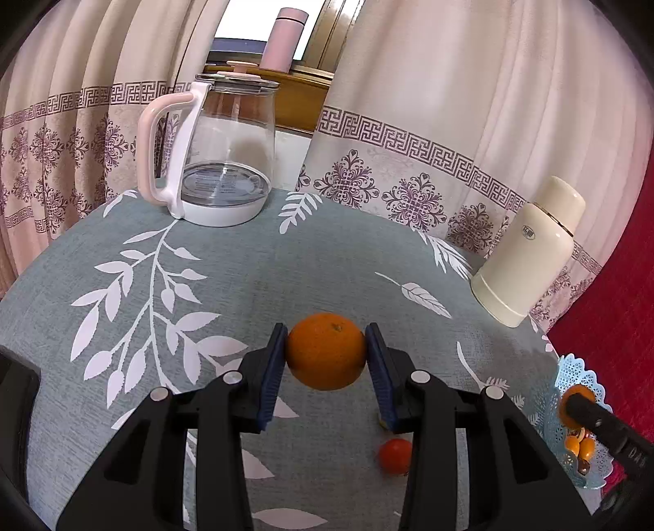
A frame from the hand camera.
The spot at [459, 273] lies at roughly 40.8 centimeters from the camera.
The spot at [381, 106] appears at a camera distance of 38.9 centimeters.
From the viewpoint of this photo, the spot at [157, 307] is 17.5 centimeters away.
Measured from the camera, the spot at [334, 484] is 11.6 centimeters away.
The spot at [195, 403] appears at a camera distance of 6.8 centimeters.
